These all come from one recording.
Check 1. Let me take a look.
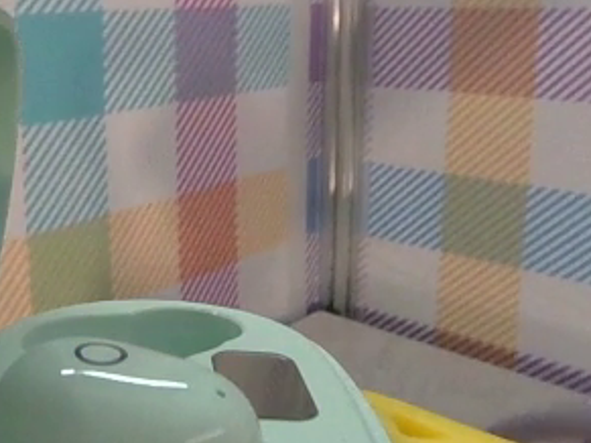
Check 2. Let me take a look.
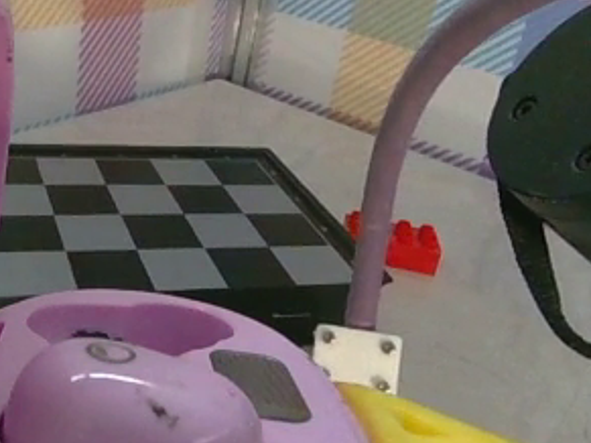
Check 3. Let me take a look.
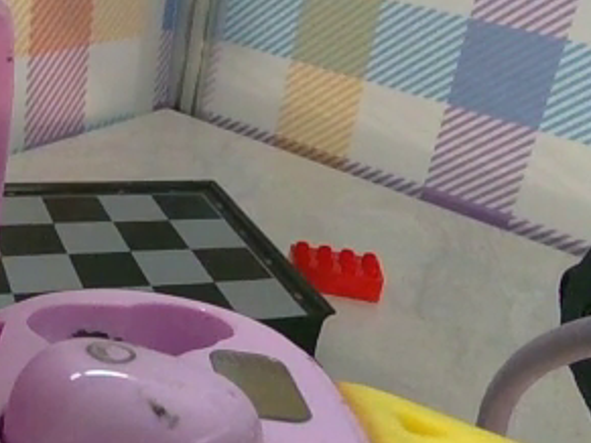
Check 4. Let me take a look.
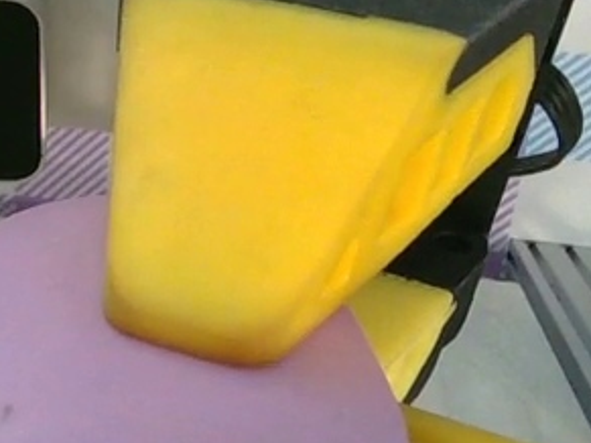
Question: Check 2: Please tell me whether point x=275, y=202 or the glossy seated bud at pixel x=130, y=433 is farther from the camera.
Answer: Point x=275, y=202

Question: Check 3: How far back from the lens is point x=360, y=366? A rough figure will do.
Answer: 20 inches

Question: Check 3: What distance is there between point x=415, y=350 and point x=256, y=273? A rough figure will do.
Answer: 5 inches

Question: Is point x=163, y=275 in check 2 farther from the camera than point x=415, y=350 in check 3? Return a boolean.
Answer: False

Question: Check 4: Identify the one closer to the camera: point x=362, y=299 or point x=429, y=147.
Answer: Point x=429, y=147

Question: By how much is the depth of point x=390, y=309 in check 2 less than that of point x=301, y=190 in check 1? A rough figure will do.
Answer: 16 inches

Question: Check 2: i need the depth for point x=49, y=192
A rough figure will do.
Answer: 19 inches

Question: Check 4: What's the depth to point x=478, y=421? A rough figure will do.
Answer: 19 inches

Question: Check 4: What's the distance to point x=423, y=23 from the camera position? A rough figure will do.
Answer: 3 inches

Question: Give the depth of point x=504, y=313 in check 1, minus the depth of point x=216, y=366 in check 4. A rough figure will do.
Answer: 33 inches

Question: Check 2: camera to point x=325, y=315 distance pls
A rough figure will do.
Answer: 18 inches

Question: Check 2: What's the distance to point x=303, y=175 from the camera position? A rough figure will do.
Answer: 27 inches

